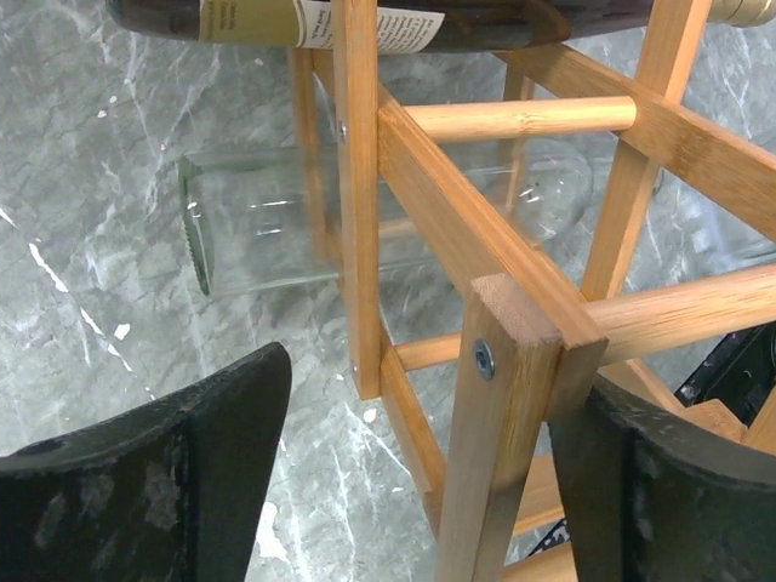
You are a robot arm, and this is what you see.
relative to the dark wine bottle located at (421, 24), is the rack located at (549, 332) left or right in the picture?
right
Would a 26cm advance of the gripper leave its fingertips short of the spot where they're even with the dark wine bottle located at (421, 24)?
No
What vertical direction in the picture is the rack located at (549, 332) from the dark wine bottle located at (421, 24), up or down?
down
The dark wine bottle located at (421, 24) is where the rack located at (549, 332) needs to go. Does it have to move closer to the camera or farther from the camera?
farther
